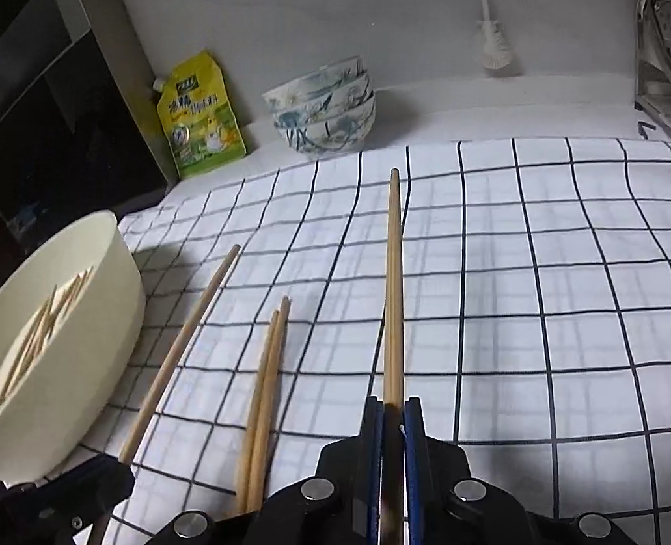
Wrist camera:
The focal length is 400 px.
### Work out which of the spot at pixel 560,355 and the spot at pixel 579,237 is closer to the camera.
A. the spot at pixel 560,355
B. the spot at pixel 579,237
A

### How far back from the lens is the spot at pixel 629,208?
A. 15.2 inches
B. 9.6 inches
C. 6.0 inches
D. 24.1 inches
B

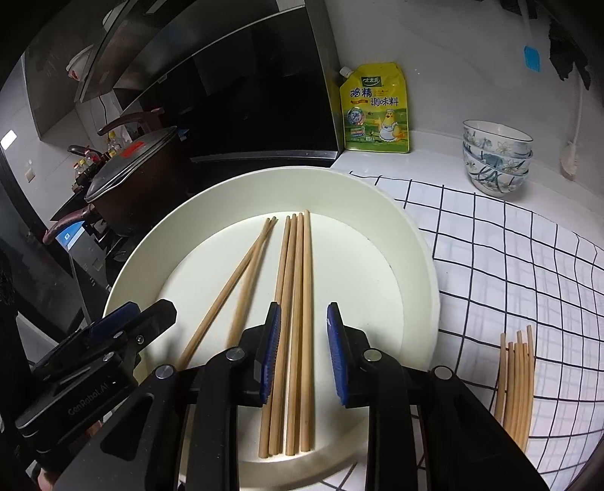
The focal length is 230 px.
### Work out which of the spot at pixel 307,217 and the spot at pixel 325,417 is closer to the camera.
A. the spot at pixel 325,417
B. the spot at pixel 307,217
A

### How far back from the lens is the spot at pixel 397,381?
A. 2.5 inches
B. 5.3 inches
A

